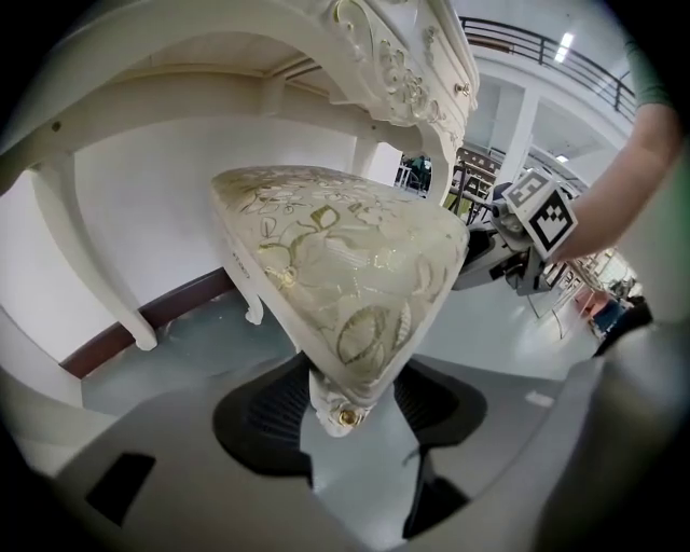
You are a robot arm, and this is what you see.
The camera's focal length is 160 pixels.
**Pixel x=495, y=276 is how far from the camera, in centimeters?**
17.4 cm.

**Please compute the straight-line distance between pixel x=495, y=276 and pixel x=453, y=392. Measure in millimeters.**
My estimate is 208 mm.

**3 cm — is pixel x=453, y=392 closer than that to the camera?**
nope

